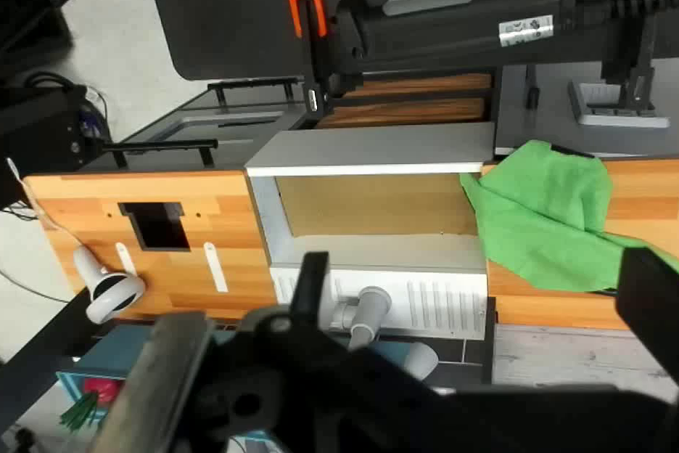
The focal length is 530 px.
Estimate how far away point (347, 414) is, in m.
0.088
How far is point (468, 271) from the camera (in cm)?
75.4
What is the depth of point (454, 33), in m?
0.442
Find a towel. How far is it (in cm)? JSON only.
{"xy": [546, 225], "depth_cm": 65.8}
